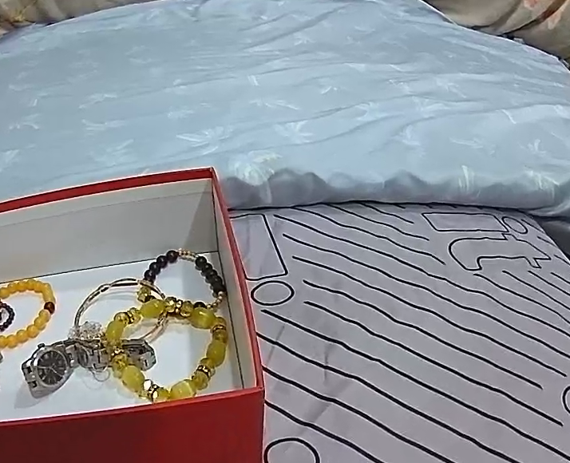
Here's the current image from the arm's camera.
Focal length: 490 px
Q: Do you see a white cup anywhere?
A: No
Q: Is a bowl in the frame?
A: No
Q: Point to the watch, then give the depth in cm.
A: [52, 366], 24.2 cm
